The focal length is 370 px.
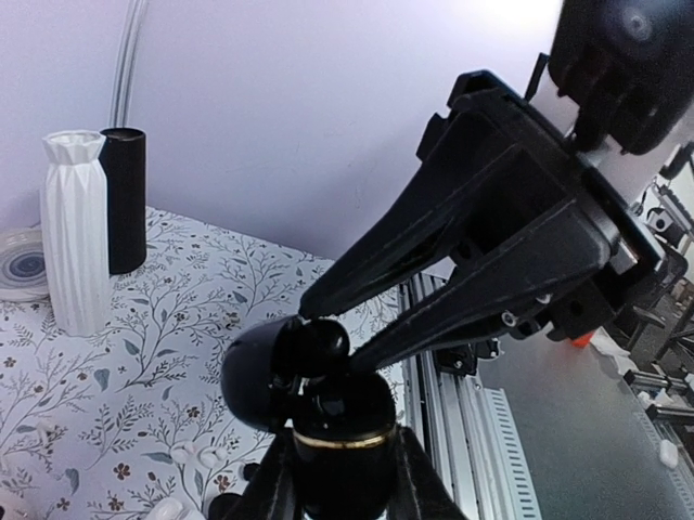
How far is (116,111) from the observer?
0.677 metres

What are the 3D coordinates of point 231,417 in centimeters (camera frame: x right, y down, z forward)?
(-12.1, 17.4, 35.9)

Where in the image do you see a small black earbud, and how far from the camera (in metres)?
(315, 346), 0.093 metres

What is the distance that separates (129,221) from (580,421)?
0.771 metres

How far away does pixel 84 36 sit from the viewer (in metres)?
0.493

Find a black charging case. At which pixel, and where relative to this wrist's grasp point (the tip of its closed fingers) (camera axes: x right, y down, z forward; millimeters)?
(336, 417), offset (-2, -16, -17)

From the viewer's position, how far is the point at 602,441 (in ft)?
1.444

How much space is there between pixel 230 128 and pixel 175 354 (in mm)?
480

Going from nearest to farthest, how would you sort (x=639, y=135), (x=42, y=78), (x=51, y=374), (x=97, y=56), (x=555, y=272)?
1. (x=639, y=135)
2. (x=555, y=272)
3. (x=51, y=374)
4. (x=42, y=78)
5. (x=97, y=56)

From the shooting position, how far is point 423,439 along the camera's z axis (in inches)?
15.79

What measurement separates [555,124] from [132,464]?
15.56 inches

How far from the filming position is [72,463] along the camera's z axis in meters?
0.240

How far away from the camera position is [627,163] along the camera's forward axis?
9.3cm

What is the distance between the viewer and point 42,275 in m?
0.422

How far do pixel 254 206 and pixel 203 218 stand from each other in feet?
0.429

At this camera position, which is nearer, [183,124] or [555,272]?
[555,272]

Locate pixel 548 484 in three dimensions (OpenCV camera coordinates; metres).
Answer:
(0.258, 0.290, 0.356)

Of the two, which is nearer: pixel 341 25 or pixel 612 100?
pixel 612 100

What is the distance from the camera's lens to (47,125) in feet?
1.620
